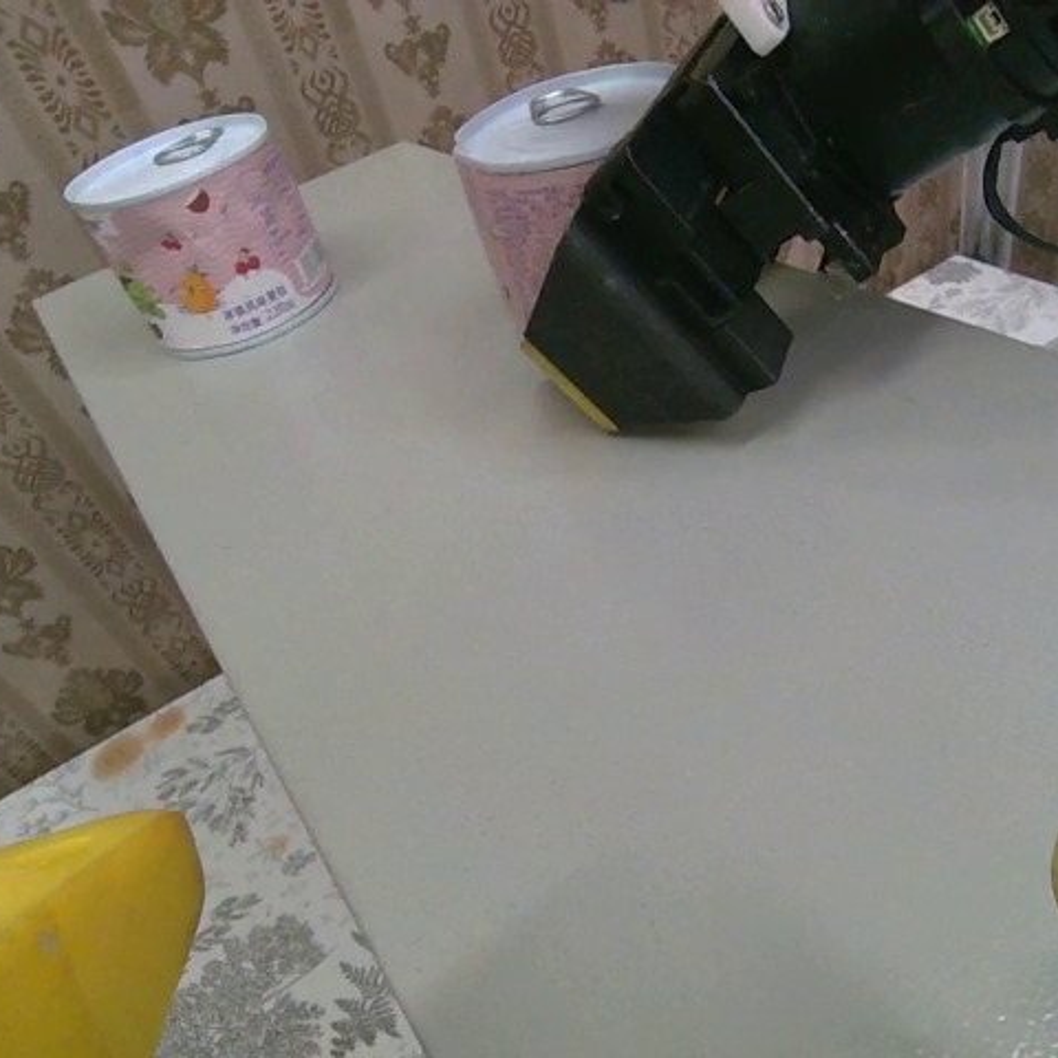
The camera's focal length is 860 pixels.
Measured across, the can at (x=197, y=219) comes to seven centimetres.
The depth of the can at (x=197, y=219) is twenty-nine centimetres.
